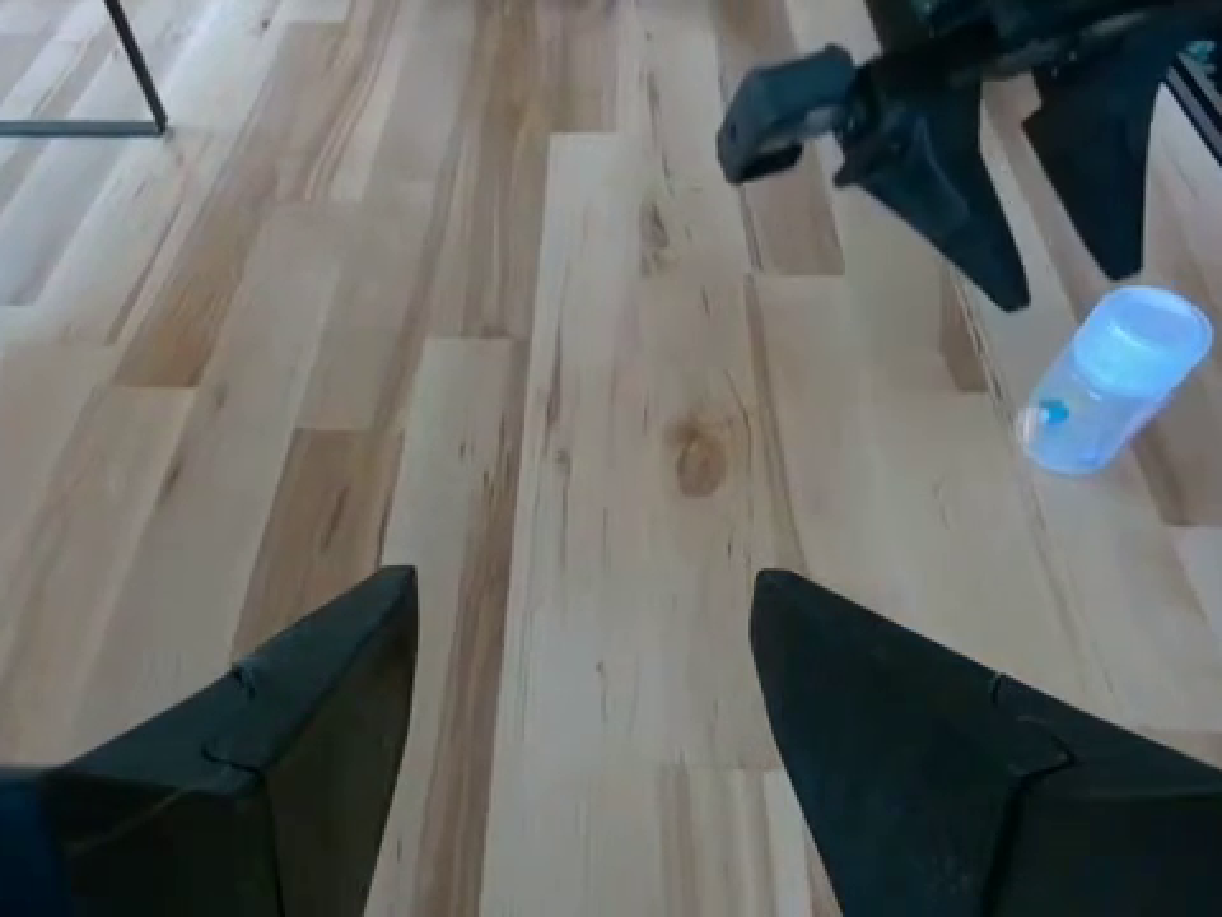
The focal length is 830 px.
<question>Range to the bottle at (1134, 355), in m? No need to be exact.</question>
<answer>Its depth is about 0.24m.</answer>
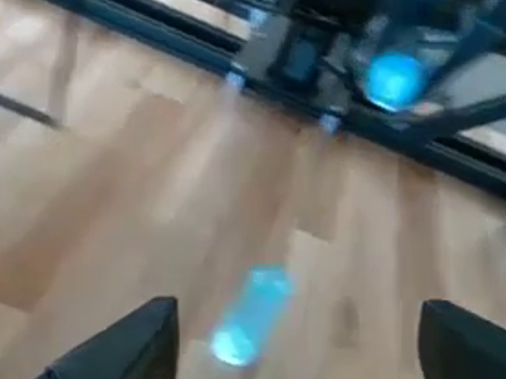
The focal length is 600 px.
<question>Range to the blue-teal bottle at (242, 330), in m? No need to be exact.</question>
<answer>Its depth is about 0.33m.</answer>
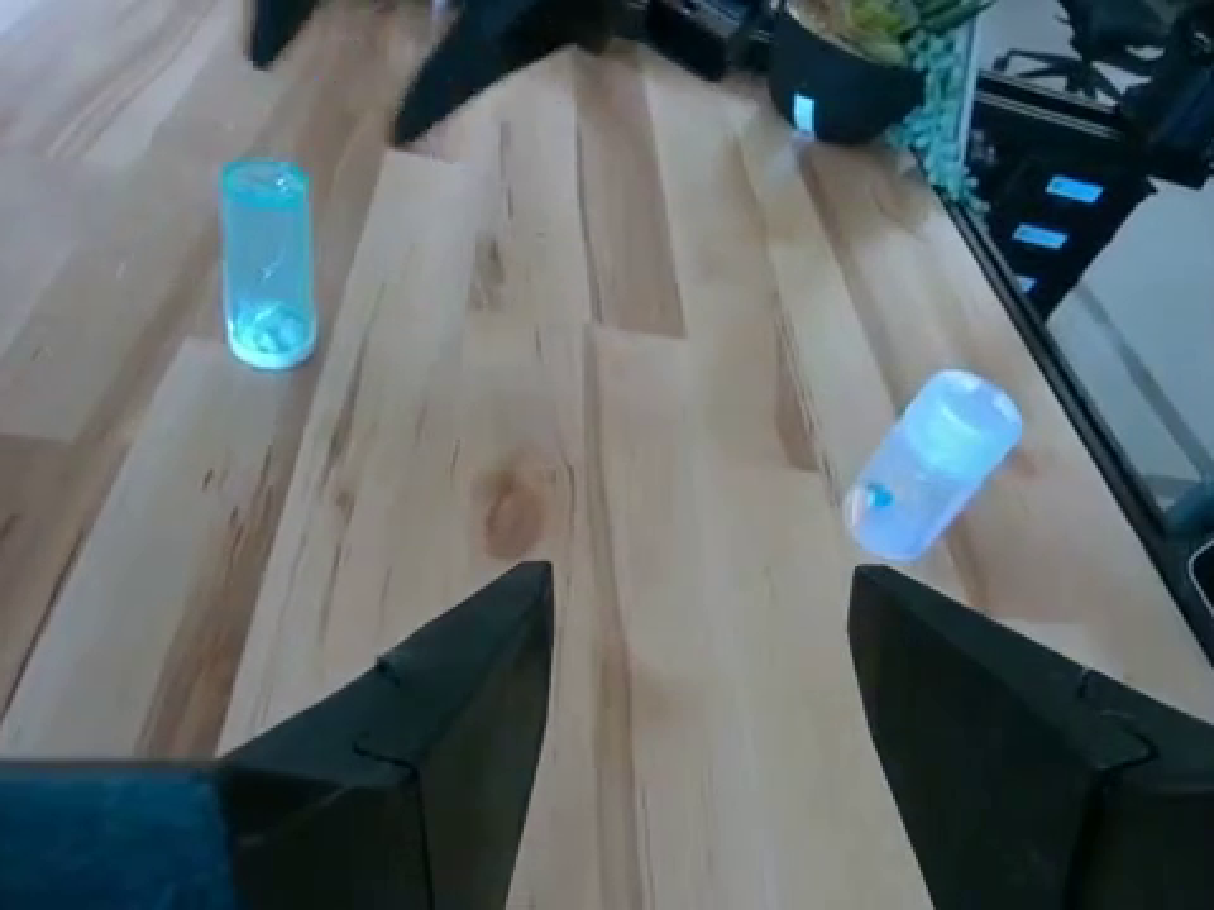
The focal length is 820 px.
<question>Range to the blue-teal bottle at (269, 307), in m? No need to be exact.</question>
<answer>Its depth is about 0.25m.</answer>
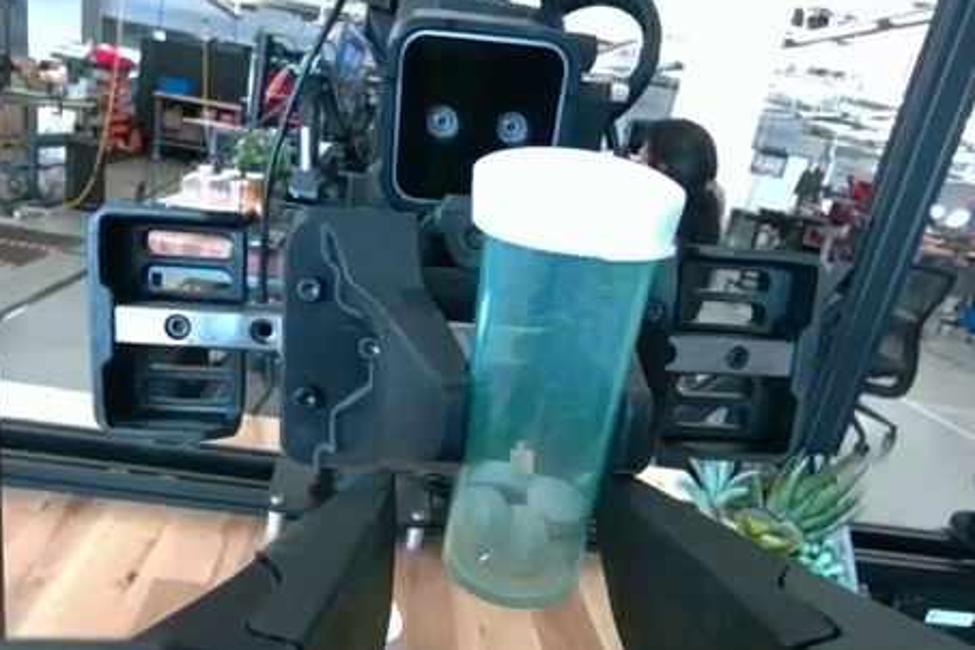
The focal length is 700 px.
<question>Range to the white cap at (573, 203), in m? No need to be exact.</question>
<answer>Its depth is about 0.09m.</answer>
